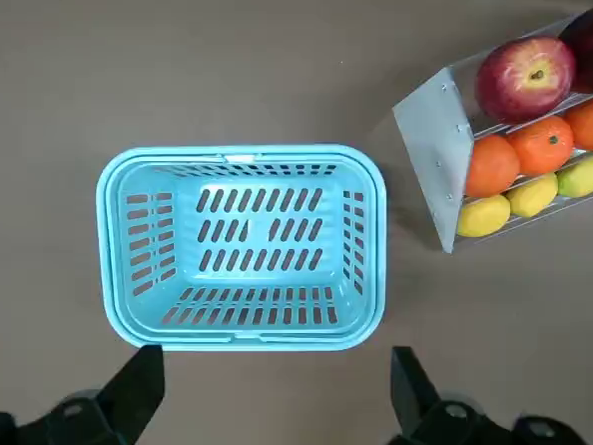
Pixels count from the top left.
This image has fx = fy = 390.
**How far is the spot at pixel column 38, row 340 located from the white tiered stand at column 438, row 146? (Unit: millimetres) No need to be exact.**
685

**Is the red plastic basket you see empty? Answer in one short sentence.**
The basket is empty, but it is light blue, not red.

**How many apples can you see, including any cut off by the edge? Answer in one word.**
Two

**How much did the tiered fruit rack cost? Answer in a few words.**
Can't tell from the photo.

